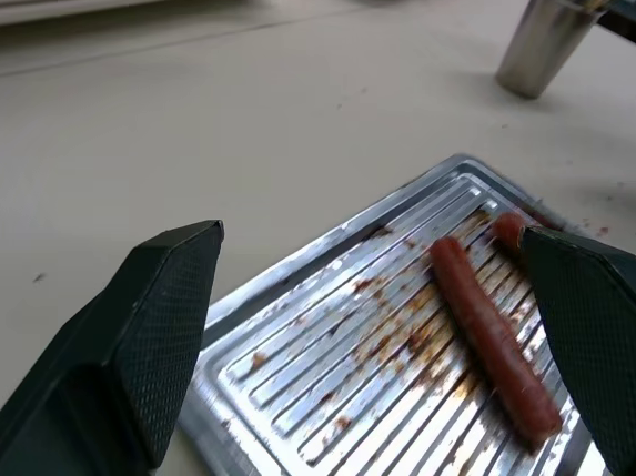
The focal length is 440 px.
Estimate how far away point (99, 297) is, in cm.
6.5
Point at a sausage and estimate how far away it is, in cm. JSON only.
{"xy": [527, 403], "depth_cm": 15.9}
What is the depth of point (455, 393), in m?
0.17
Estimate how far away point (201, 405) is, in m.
0.14
